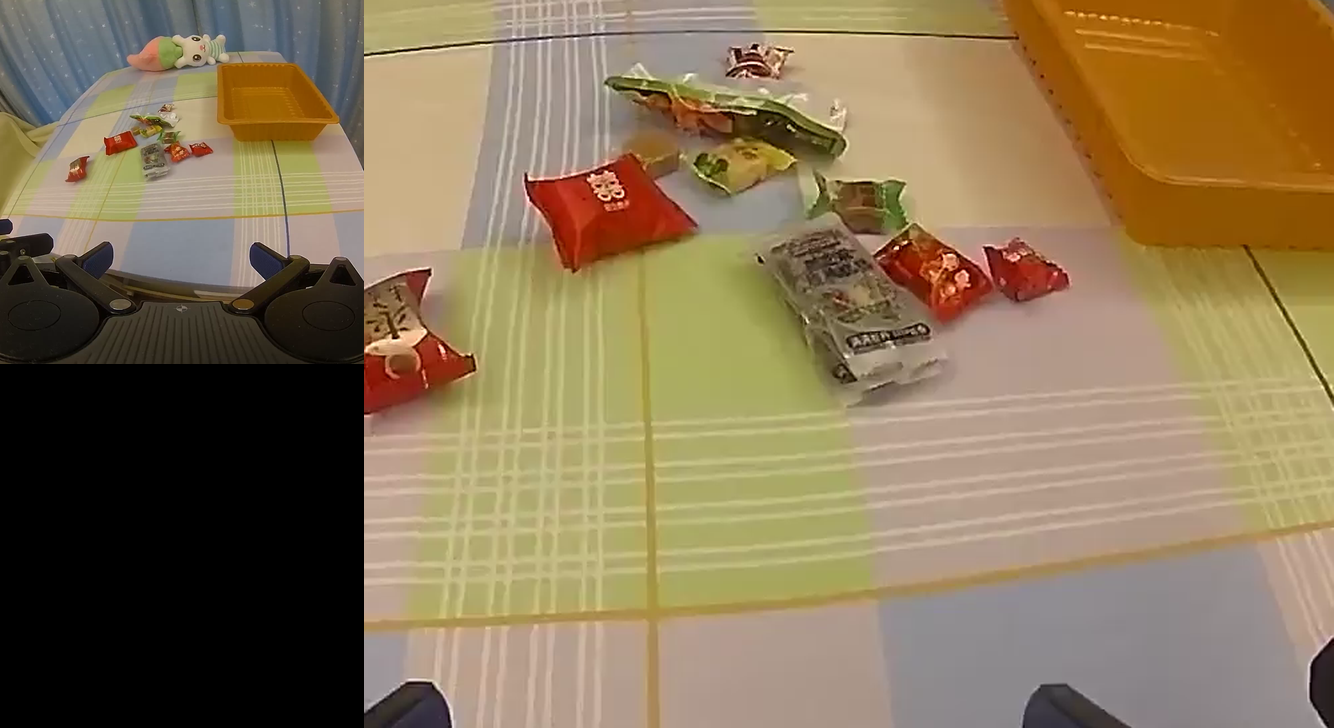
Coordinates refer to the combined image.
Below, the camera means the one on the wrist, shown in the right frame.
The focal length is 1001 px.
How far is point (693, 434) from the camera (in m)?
0.350
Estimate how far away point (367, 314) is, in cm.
33.6
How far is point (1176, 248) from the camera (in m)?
0.431
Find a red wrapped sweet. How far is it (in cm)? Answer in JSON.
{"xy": [391, 338], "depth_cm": 33.2}
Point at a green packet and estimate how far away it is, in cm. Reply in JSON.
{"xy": [731, 111], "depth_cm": 43.5}
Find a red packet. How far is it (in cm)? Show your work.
Position in the image: (611, 214)
Edges: (598, 166), (623, 253)
Apparent size = √((623 − 598)² + (253 − 166)²) = 91 px
Physical size ≈ 3.7 cm
Distance = focal length × physical size ÷ apparent size = 1001 × 3.7 ÷ 91 = 40.7 cm
